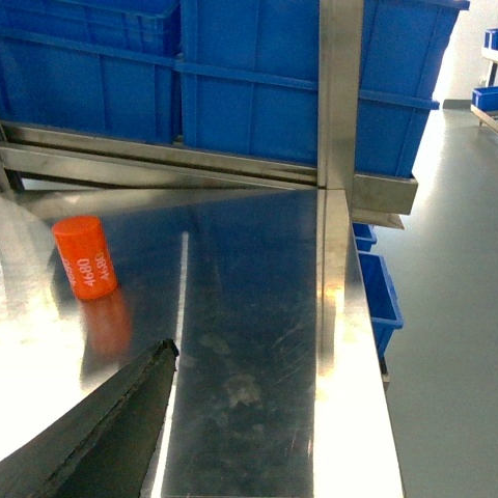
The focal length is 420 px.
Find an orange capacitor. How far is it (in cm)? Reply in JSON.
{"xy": [83, 258], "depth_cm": 44.2}
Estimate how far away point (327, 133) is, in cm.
70.2
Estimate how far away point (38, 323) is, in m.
0.430
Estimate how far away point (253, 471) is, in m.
0.294
